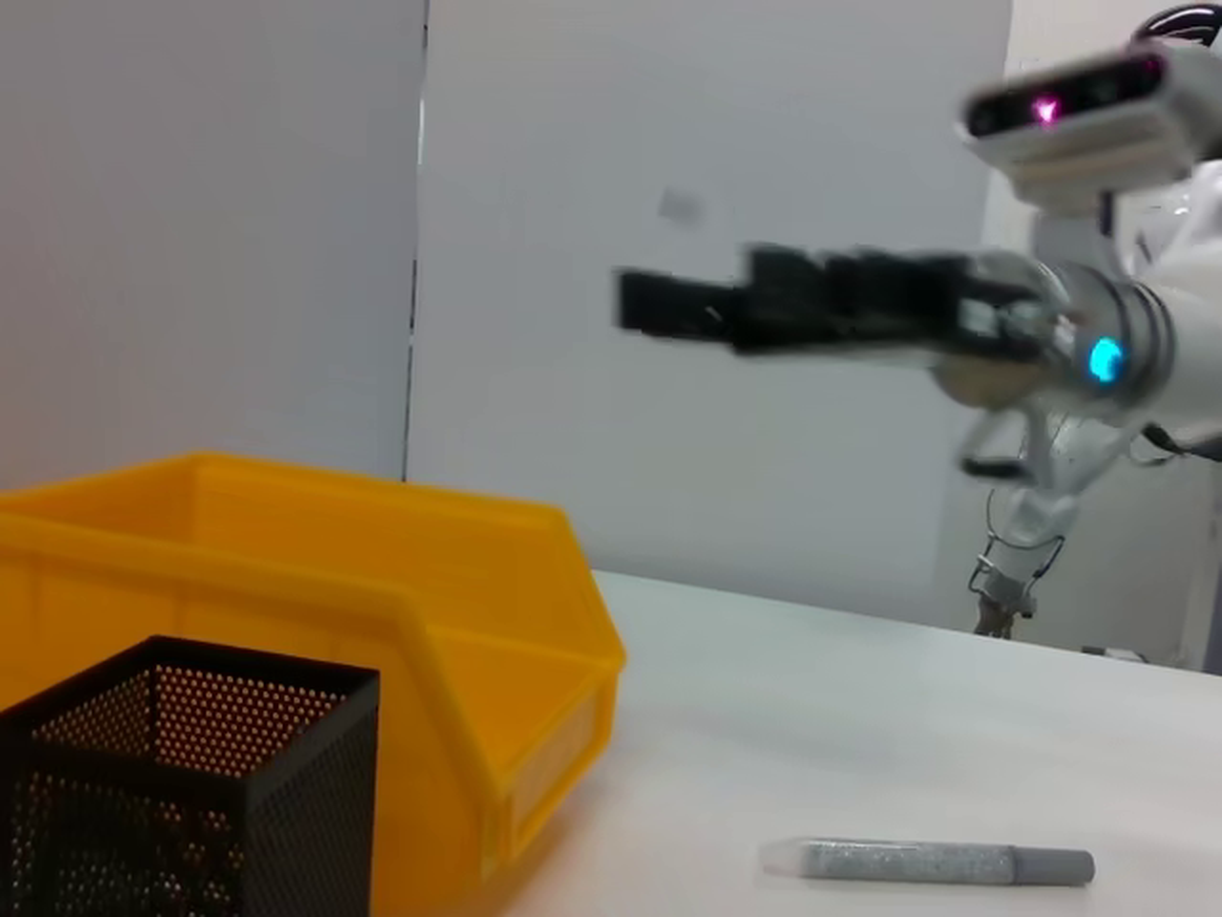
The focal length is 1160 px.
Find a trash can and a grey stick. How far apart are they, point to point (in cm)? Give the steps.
Trash can: at (289, 612), depth ~ 38.1 cm
Grey stick: at (934, 866), depth ~ 45.0 cm
Difference across the image ~ 25.3 cm
Depth difference = 45.0 - 38.1 = 6.9 cm
Distance = sqrt(difference across the image**2 + depth difference**2) = sqrt(25.3**2 + 6.9**2) = 26.2 cm
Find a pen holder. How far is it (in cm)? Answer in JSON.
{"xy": [182, 774], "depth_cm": 26.1}
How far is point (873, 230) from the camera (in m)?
0.794
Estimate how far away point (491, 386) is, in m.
0.881
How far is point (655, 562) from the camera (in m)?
0.868
